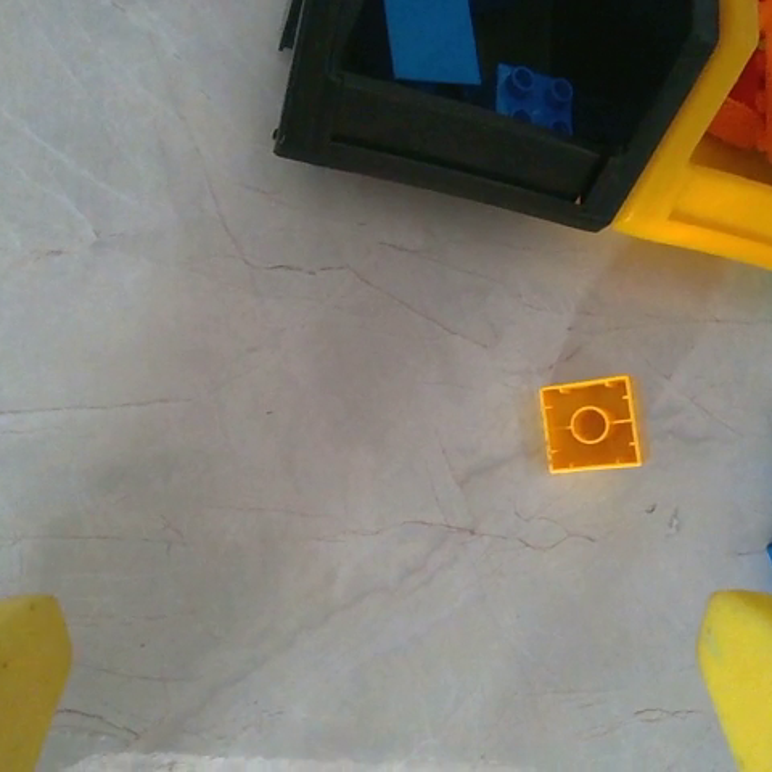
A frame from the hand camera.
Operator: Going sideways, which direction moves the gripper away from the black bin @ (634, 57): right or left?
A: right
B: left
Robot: B
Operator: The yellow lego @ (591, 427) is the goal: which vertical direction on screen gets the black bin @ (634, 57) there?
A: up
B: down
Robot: B
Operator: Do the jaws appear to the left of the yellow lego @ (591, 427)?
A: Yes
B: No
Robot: A
